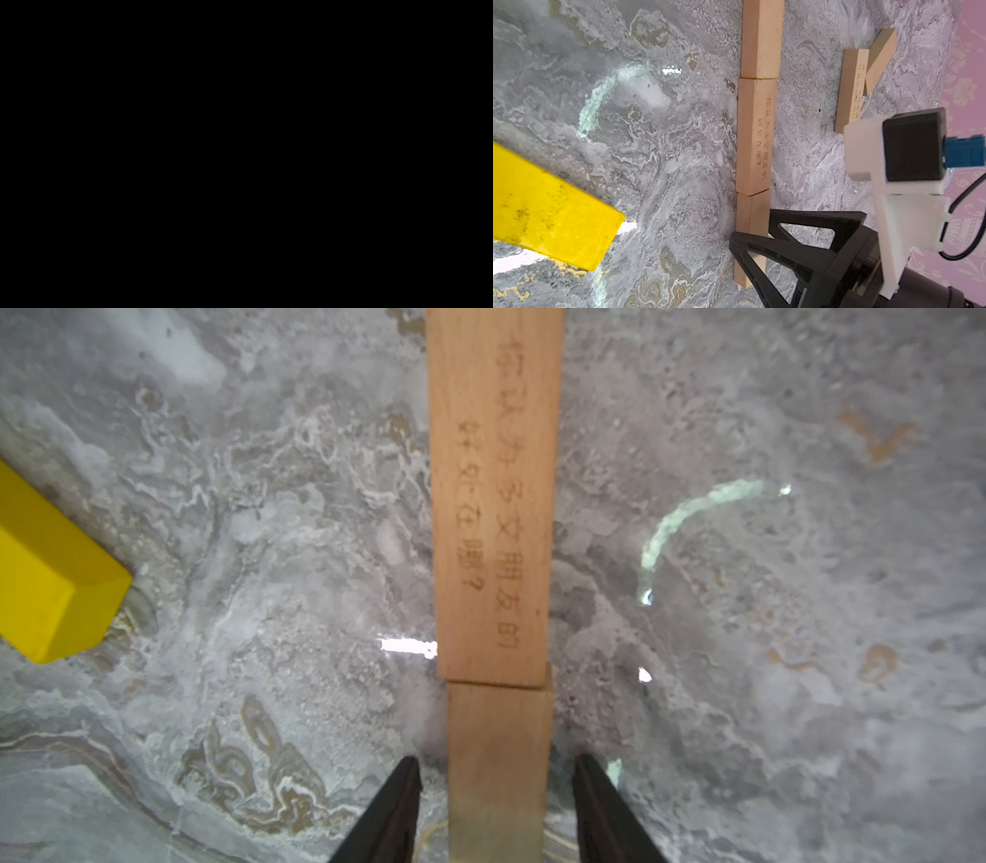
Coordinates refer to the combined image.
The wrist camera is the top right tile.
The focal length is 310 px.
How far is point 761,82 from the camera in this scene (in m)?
0.211

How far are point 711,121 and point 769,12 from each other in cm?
7.1

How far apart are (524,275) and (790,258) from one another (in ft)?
0.458

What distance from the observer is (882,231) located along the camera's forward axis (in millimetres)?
166

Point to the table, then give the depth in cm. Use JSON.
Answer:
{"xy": [667, 163], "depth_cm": 18.4}

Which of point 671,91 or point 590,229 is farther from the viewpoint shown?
point 671,91

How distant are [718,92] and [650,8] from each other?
0.060m

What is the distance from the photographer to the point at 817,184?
0.331 meters

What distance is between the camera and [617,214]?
149 mm

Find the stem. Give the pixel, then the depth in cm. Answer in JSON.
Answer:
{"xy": [758, 114], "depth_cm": 21.5}

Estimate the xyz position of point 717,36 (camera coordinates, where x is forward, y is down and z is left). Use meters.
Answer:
(0.196, -0.064, 0.013)

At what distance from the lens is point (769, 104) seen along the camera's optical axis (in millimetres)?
220

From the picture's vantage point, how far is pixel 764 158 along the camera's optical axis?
0.230m

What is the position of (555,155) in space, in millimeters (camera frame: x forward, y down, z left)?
(139, 1, 82)

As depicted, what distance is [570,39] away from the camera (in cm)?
13.7

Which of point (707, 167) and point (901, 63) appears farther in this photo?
point (901, 63)

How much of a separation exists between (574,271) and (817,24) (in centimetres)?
24.3

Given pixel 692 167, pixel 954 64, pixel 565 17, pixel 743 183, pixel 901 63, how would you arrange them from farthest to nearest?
pixel 954 64, pixel 901 63, pixel 743 183, pixel 692 167, pixel 565 17

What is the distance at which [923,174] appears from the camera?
0.157 meters
